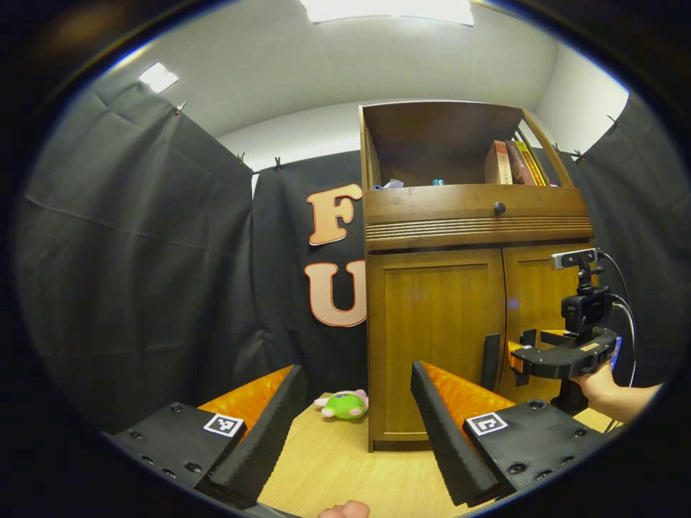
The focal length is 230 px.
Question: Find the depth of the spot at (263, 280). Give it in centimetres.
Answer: approx. 104.5 centimetres

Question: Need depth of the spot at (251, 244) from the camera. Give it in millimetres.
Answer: approx. 1089 millimetres

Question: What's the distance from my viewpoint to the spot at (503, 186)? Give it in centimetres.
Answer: approx. 39.9 centimetres

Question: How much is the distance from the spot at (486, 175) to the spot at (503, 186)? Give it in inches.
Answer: approx. 14.5 inches

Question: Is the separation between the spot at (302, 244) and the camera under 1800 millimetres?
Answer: yes

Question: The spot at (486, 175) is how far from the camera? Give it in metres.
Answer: approx. 0.680 metres

